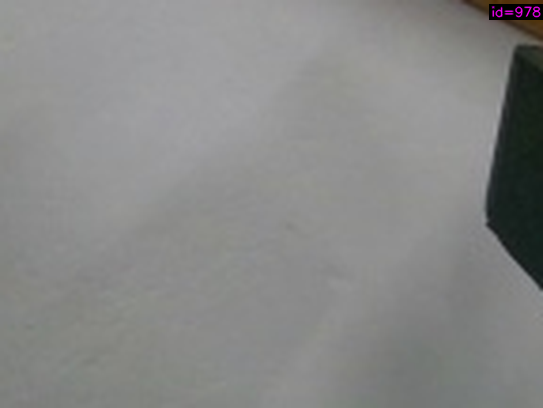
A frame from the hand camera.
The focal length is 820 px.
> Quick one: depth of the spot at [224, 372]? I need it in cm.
The camera is 11.3 centimetres from the spot at [224, 372].
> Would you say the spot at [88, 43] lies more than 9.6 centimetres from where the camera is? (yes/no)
Yes
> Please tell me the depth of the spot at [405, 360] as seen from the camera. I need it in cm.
About 12.1 centimetres.
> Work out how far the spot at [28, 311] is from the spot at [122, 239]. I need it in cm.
My estimate is 1.6 centimetres.
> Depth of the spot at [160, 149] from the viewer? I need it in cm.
Approximately 12.2 centimetres.
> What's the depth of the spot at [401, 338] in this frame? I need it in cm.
12.2 centimetres.
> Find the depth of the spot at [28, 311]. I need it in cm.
Around 10.8 centimetres.
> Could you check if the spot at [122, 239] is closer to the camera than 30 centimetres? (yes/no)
Yes
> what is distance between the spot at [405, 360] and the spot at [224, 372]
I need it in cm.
About 2.6 centimetres.
